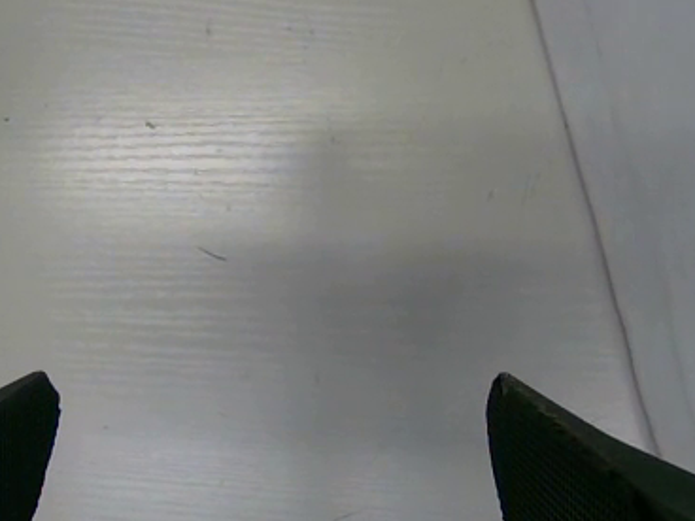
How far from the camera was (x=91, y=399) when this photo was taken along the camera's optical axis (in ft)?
1.018

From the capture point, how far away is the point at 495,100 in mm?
304

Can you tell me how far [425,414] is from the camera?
1.039 ft

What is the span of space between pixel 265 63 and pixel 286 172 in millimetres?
44

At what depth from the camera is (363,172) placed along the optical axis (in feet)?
1.000

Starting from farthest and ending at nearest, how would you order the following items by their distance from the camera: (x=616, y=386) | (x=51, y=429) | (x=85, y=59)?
(x=616, y=386)
(x=85, y=59)
(x=51, y=429)

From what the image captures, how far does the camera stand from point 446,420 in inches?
12.49

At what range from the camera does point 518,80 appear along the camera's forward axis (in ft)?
0.995

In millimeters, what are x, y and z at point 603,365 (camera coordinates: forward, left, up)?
(317, -107, -44)

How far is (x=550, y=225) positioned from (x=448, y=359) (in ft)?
0.226

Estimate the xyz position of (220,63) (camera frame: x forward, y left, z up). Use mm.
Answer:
(298, 51, 79)

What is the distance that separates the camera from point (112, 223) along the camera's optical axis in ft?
0.994

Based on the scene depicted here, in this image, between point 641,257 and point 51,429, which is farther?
point 641,257

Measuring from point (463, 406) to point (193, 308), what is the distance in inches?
4.79

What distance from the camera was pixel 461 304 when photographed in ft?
1.024

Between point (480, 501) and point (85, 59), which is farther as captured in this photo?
point (480, 501)

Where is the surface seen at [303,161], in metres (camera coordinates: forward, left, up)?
(0.303, 0.018, 0.040)

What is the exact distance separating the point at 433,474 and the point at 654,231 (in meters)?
0.137

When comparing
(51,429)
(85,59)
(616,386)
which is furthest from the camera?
(616,386)

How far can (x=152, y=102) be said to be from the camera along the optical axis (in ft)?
0.979

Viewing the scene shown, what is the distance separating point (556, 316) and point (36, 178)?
223 millimetres

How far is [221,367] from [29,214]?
10.3cm
